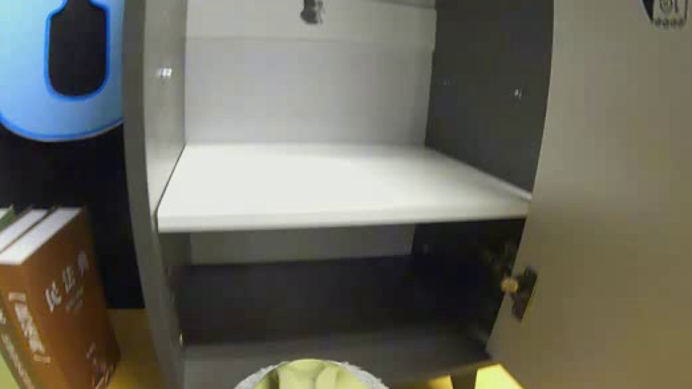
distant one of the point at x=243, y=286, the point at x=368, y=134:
point at x=368, y=134
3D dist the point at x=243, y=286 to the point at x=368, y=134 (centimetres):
31
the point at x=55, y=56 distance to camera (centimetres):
54
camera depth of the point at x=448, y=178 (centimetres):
45
